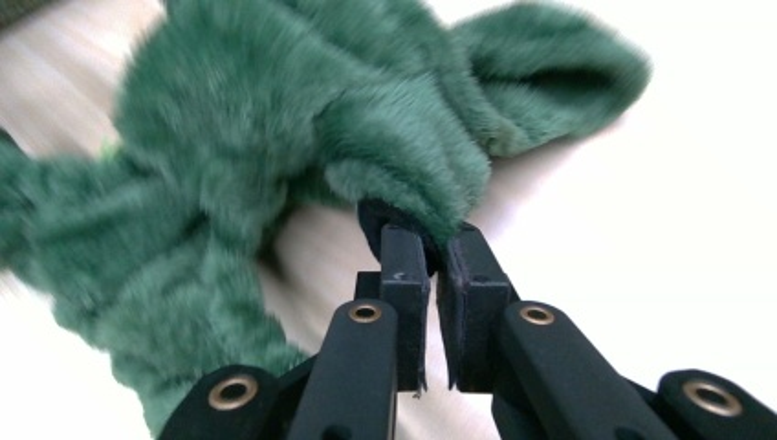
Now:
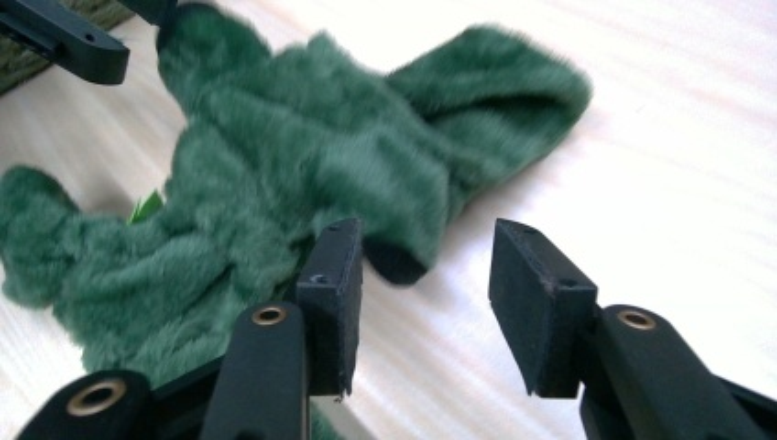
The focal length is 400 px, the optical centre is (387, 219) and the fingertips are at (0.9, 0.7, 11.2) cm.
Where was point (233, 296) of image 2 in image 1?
[215, 242]
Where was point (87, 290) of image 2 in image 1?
[57, 228]
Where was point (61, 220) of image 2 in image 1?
[19, 166]
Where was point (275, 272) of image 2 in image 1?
[262, 216]
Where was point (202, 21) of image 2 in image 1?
out of view
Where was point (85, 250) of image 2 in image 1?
[48, 191]
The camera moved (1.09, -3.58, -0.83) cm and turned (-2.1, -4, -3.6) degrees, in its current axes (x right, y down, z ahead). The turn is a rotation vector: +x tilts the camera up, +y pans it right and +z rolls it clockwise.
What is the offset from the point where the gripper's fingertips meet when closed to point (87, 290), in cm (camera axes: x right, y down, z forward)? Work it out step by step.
In image 1: (57, 228)
Lens distortion: small
With the camera's turn undone = (57, 228) rotated by (2.1, 4, 3.6) degrees = (102, 194)
Parallax in y = 194 - 290 = -96 px
Pixels from centre = 194 - 219 = -25 px
Depth = (focal length * move down - pixels from centre * move ahead) / parallax = (400 * (-3.58) - (-25) * (-0.83)) / (-96) = (-1432 - 20.75) / (-96) = -1452.75 / (-96) = 15.1 cm
Right of the camera: about -11.5 cm
Down from the camera: about 2.7 cm
From the fingertips = (right, down, depth) - fingertips = (-11.5, 2.7, 15.1) - (0.9, 0.7, 11.2) = (-12.4, 2.0, 3.9) cm
If I closed now, would that point be between the fingertips? no
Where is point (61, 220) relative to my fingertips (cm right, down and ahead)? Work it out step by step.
In image 1: (19, 166)
Lens distortion: small
With the camera's turn undone = (19, 166) rotated by (2.1, 4, 3.6) degrees = (70, 134)
Parallax in y = 134 - 220 = -86 px
Pixels from centre = 134 - 219 = -85 px
Depth = (focal length * move down - pixels from centre * move ahead) / parallax = (400 * (-3.58) - (-85) * (-0.83)) / (-86) = (-1432 - 70.55) / (-86) = -1502.55 / (-86) = 17.5 cm
Right of the camera: about -14.5 cm
Down from the camera: about 0.1 cm
From the fingertips = (right, down, depth) - fingertips = (-14.5, 0.1, 17.5) - (0.9, 0.7, 11.2) = (-15.4, -0.6, 6.3) cm
If I closed now, would that point be between the fingertips? no
